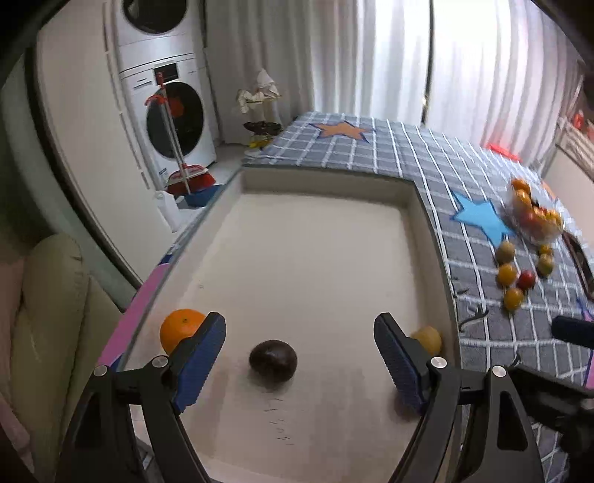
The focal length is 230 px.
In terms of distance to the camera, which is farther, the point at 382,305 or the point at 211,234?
the point at 211,234

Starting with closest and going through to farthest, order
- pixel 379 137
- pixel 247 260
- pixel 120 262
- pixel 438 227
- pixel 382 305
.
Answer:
pixel 382 305
pixel 247 260
pixel 438 227
pixel 379 137
pixel 120 262

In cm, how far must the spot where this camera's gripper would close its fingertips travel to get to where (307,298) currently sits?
4.3

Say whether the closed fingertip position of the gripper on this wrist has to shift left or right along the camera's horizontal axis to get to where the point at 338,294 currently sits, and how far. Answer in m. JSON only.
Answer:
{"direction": "right", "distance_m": 0.030}

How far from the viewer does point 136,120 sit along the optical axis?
0.789 m

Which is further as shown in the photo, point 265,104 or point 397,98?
point 265,104

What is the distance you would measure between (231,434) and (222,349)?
0.061 m

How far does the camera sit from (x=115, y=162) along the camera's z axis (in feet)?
1.835

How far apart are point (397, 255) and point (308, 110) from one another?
155.6cm

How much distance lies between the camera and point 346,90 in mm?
1210

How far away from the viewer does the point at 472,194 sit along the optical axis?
27.5 cm

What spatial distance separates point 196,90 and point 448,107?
5.343 ft

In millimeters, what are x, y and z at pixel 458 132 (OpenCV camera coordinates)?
(1091, -829, 1127)

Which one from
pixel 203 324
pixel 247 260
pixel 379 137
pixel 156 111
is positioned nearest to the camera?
pixel 203 324

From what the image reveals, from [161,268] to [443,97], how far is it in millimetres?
1682

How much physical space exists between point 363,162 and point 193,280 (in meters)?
0.291

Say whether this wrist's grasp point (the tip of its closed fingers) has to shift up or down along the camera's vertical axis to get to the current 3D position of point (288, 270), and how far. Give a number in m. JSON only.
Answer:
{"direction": "up", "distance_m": 0.021}

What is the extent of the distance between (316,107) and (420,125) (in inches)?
28.71

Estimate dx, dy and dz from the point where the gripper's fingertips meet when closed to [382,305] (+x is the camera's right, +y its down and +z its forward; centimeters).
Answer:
(6.4, 0.5, 3.5)

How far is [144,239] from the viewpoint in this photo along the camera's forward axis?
0.796 m

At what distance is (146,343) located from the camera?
0.426 ft

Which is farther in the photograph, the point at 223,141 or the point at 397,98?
the point at 223,141

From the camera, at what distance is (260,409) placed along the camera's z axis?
118 mm

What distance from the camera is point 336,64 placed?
108.0 centimetres

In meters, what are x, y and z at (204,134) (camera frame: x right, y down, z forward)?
(-0.649, -0.816, 1.319)

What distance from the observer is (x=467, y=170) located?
332mm

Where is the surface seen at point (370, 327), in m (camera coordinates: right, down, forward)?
(0.051, 0.053, 0.154)
